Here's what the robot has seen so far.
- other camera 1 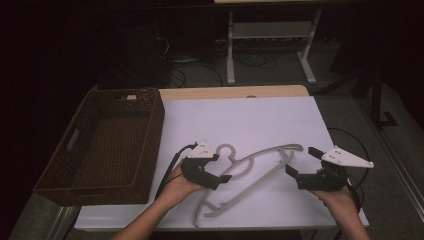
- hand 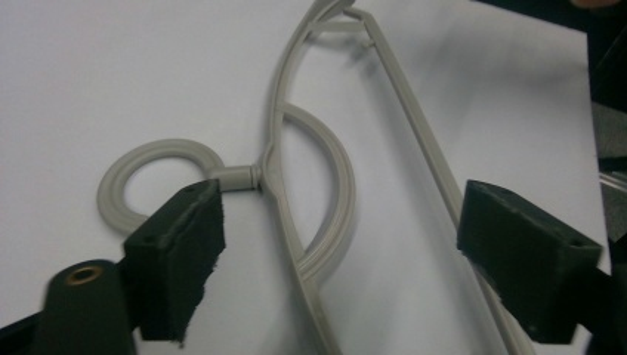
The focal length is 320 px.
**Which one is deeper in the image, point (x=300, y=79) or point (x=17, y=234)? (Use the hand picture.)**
point (x=300, y=79)

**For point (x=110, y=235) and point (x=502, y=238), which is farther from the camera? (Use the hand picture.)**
point (x=110, y=235)

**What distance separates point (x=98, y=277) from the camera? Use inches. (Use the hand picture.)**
2.5 inches

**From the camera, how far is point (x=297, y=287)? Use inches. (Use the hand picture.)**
6.1 inches

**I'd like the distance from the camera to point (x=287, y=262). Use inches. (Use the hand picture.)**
6.5 inches

